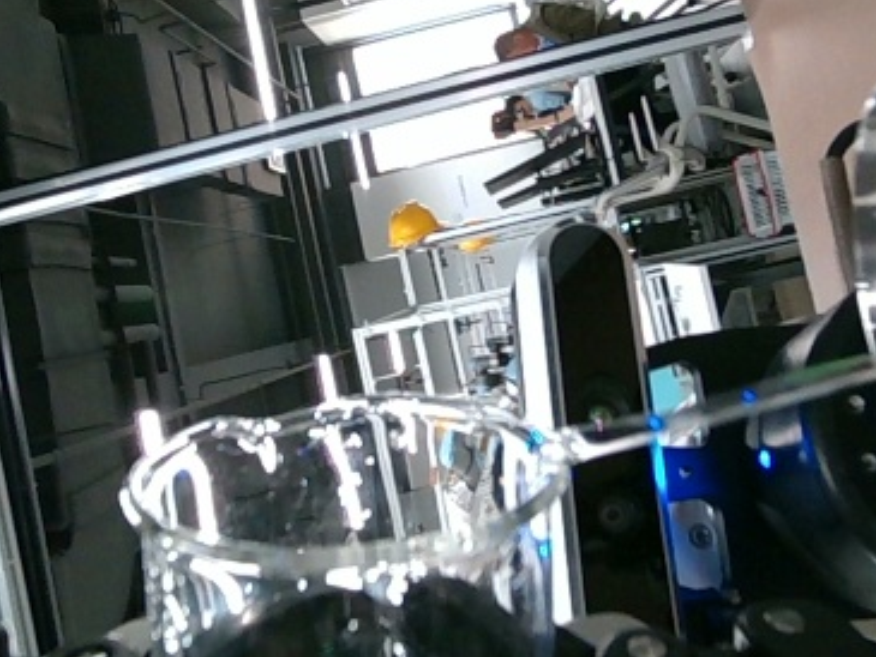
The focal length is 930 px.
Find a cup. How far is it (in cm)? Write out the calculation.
Position in the image: (349, 550)
Edge pixels: (147, 594), (548, 594)
Apparent size = 548 − 147 = 401 px
Real size ≈ 4.3 cm
Depth = focal length × real size ÷ apparent size = 930 × 4.3 ÷ 401 = 10.0 cm
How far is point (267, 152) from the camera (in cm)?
122.6
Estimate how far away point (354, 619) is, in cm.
9.2
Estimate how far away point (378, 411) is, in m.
0.13
